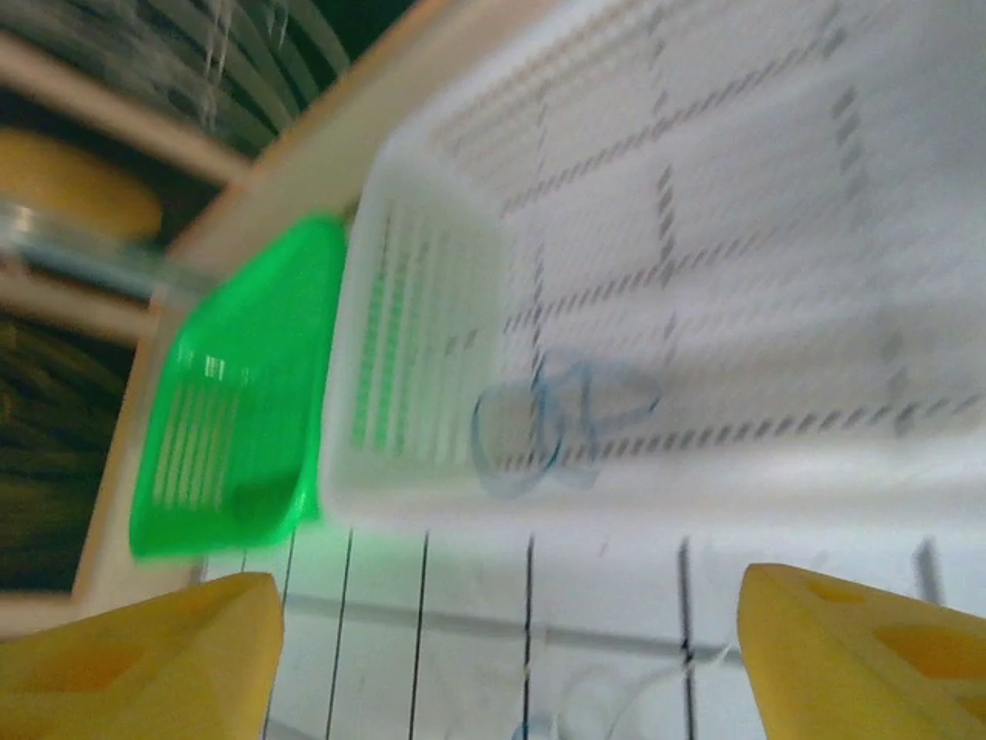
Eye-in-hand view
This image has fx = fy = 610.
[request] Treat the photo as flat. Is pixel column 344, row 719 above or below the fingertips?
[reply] below
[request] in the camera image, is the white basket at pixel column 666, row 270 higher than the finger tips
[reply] yep
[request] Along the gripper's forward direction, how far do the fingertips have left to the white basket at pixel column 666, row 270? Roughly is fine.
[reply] 10 inches
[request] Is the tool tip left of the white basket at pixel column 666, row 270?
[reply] yep
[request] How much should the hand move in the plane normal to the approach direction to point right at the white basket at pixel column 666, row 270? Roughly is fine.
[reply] right by 4 inches; down by 1 inch
